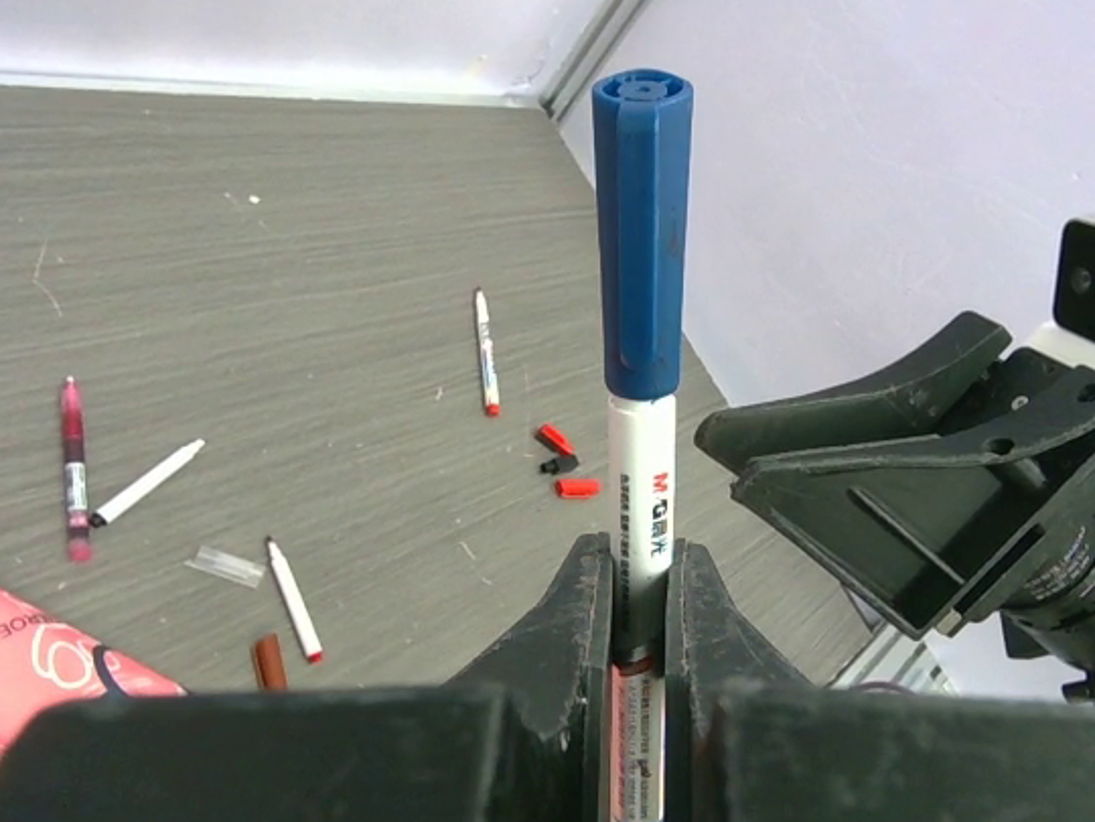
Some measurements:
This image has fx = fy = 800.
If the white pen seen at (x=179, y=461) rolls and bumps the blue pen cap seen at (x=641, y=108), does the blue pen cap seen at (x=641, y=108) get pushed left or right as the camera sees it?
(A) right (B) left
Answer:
(A) right
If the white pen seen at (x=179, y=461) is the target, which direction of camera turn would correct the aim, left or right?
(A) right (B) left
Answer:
(B) left
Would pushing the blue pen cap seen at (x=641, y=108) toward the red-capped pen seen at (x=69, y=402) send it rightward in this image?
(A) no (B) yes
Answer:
(A) no
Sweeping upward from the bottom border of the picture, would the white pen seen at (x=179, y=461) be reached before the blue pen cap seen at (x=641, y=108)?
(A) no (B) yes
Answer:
(B) yes
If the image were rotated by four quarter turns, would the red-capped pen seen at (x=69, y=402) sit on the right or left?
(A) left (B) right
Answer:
(A) left
